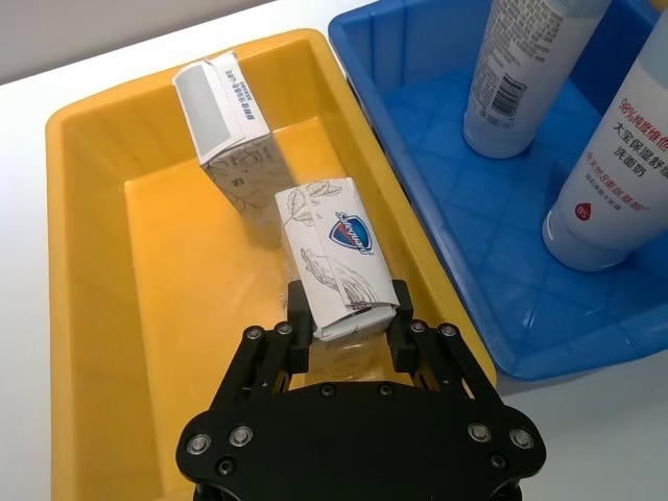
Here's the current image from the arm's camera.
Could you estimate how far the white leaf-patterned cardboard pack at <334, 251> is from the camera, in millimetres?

The camera is 154 millimetres from the white leaf-patterned cardboard pack at <334, 251>.

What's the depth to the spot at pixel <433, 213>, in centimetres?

Estimated at 19.5 centimetres.

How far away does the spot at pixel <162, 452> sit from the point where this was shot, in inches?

Maybe 8.8 inches.

